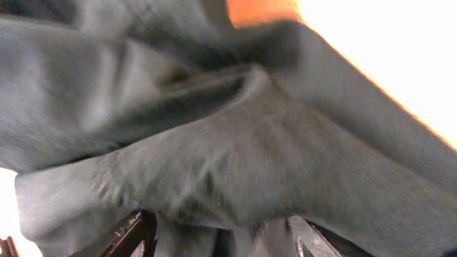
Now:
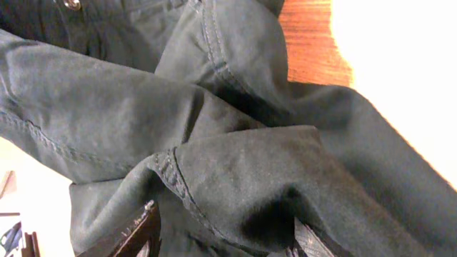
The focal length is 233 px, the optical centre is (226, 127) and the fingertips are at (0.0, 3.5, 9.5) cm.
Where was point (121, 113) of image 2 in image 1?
[34, 80]
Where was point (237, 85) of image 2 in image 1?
[165, 25]
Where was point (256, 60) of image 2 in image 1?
out of view
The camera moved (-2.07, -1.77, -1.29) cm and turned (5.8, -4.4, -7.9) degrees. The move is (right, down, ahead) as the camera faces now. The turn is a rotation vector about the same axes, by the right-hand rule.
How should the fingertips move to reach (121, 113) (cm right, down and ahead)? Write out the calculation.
In image 1: (34, 80)
Lens distortion: small
With the camera's turn undone = (34, 80) rotated by (-5.8, 4.4, 7.9) degrees = (72, 83)
Shift in x = 72 - 121 = -49 px
Pixels from centre = 72 - 226 = -154 px
Depth = (focal length × move right - pixels from centre × move ahead) / shift = (233 × (-2.07) - (-154) × (-1.29)) / (-49) = (-482.31 - 198.66) / (-49) = -680.97 / (-49) = 13.9 cm
Right of the camera = (x - centre x) × depth / focal length = (121 - 226) × 13.9 / 233 = -6.3 cm
Down from the camera = (y - centre y) × depth / focal length = (113 - 127) × 13.9 / 233 = -0.8 cm
From the fingertips = (right, down, depth) - fingertips = (-6.3, -0.8, 13.9) - (0.0, 3.5, 9.5) = (-6.3, -4.3, 4.4) cm
Between the fingers? no
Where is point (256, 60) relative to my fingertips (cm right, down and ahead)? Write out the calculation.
In image 1: out of view, so can't triangulate
Depth ≈ 13.9 cm
Right of the camera = (x - centre x) × depth / focal length = (256 - 226) × 13.9 / 233 = 1.8 cm
Down from the camera = (y - centre y) × depth / focal length = (60 - 127) × 13.9 / 233 = -4.0 cm
From the fingertips = (right, down, depth) - fingertips = (1.8, -4.0, 13.9) - (0.0, 3.5, 9.5) = (1.8, -7.5, 4.4) cm
Between the fingers? no
